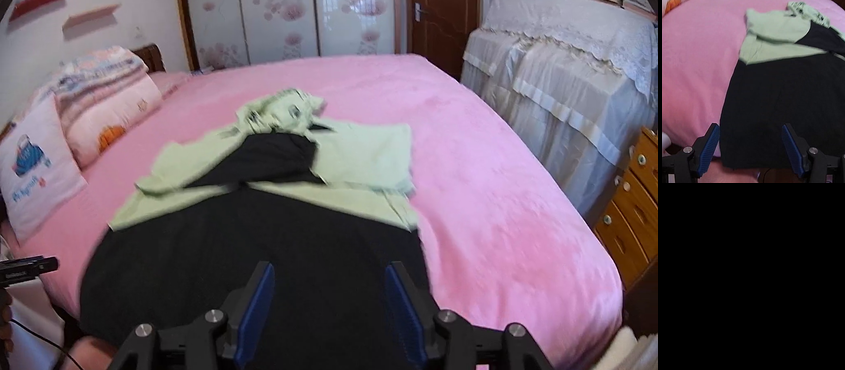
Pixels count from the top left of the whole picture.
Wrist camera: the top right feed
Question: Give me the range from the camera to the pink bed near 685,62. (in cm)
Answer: Approximately 26.5 cm.

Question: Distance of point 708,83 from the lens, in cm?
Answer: Roughly 23.7 cm.

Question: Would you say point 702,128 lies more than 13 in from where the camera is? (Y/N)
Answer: N

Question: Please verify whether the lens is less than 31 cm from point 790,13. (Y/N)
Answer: N

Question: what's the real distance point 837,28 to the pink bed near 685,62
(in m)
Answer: Approximately 0.672 m.

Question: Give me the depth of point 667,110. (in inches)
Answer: It's about 7.8 in away.

